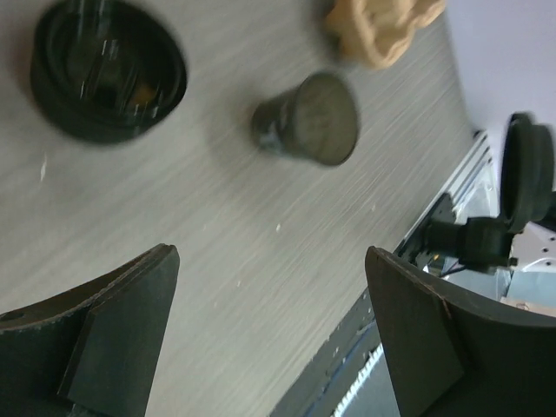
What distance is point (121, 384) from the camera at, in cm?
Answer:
9.5 cm
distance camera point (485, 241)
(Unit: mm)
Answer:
513 mm
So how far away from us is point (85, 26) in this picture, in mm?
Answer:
211 mm
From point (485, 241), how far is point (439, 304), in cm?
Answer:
51.0 cm
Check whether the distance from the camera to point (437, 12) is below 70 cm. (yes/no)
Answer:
yes
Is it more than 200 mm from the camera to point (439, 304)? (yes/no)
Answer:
no
